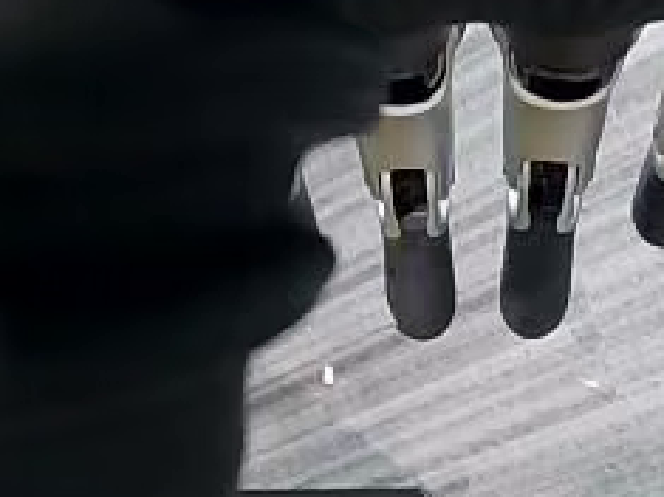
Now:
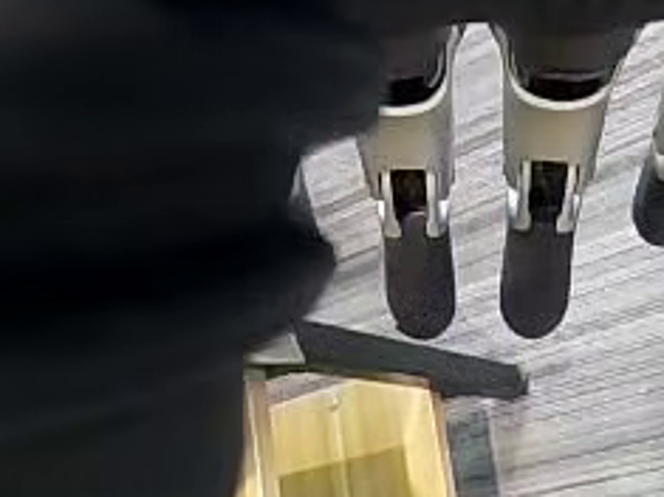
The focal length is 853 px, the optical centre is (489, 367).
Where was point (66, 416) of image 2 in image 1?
on the gripper
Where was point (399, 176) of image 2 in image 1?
on the gripper
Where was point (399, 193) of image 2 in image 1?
on the gripper
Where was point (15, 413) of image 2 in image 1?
on the gripper
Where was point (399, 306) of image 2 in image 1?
on the gripper
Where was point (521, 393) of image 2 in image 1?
out of view
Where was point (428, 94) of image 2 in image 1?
on the gripper
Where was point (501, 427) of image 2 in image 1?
out of view
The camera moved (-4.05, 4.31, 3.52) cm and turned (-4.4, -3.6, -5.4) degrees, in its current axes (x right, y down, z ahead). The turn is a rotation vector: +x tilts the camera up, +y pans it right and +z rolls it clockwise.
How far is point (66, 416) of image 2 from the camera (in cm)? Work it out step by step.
Same point in image 1: it moves with the camera, so can't triangulate
Depth by eye ≈ 4.6 cm
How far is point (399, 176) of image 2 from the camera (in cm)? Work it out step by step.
Same point in image 1: it moves with the camera, so can't triangulate
Depth by eye ≈ 14.3 cm
